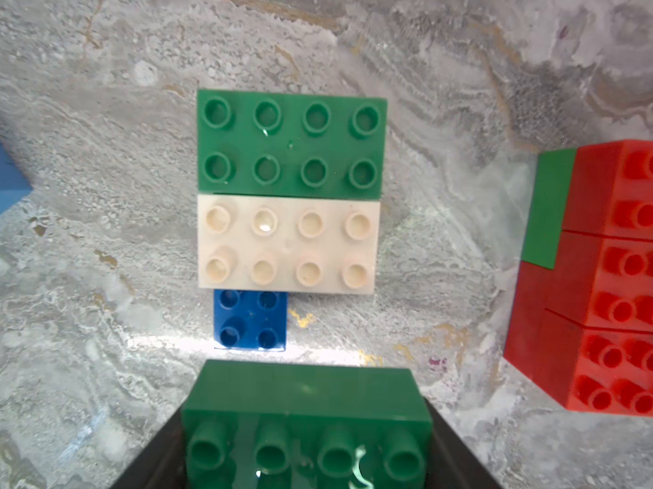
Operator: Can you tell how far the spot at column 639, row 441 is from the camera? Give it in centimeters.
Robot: 18.0 cm from the camera.
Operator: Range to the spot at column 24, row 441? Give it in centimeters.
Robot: Around 14.8 cm.
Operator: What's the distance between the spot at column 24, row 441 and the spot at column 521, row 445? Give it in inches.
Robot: roughly 10.4 in
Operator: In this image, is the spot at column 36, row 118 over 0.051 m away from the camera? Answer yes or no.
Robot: yes
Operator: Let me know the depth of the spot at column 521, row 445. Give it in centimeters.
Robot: Estimated at 17.4 cm.
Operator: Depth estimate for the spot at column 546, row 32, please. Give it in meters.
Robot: Somewhere near 0.142 m.
